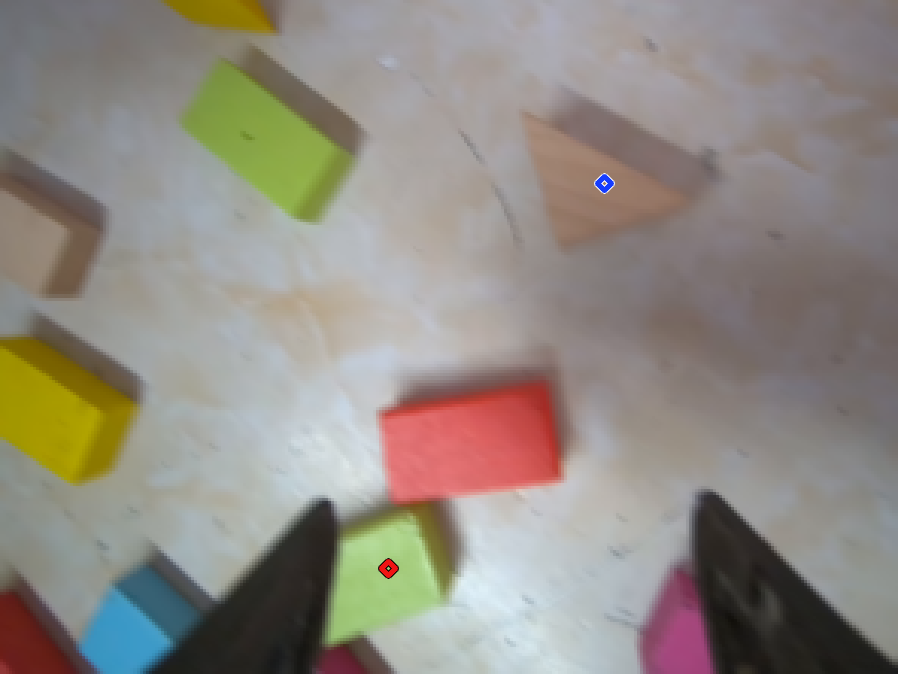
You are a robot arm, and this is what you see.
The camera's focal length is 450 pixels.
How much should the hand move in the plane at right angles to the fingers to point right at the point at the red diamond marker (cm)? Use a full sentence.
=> Lining up the fingers on the point at the red diamond marker means moving them 4.1cm to the left and 6.6cm down.
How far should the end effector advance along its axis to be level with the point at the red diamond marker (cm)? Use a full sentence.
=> Looking down the gripper's axis, the fingertips are behind the point at the red diamond marker by 3.4cm.
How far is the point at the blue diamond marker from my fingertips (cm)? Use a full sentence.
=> Measured at the fingertips, my distance to the point at the blue diamond marker is 9.0cm.
